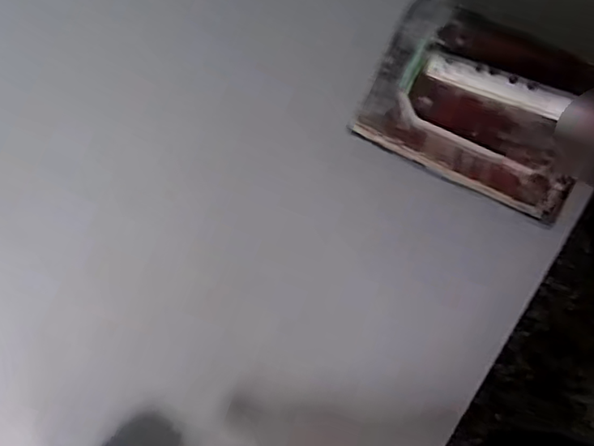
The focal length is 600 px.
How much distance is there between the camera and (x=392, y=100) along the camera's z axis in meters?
0.58

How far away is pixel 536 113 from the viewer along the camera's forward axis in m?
0.54

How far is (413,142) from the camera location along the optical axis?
1.883 feet

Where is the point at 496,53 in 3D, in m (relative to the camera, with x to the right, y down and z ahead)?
(0.190, -0.161, 0.571)

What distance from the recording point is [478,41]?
56.6cm

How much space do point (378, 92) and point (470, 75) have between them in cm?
8.7

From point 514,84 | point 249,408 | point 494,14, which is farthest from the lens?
point 494,14

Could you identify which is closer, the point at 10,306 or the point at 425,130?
the point at 425,130

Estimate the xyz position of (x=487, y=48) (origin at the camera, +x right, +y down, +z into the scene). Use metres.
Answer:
(0.181, -0.166, 0.569)

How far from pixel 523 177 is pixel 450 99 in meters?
0.10

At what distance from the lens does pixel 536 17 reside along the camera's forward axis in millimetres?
739

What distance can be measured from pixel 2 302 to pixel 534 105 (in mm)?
654

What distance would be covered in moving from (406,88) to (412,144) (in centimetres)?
5.3

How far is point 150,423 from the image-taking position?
593 mm

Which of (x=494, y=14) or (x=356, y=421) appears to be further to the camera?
(x=494, y=14)

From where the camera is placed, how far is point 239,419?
589 mm

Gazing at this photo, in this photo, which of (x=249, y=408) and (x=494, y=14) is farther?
(x=494, y=14)

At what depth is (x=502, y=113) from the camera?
1.818ft

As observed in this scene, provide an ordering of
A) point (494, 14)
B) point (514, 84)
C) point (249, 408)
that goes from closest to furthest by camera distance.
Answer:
point (514, 84)
point (249, 408)
point (494, 14)

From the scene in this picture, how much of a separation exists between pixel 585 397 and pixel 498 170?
0.29 m

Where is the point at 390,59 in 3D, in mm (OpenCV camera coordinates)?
(91, -159, 589)

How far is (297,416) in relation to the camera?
59.8 centimetres

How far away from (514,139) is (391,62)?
0.14 metres
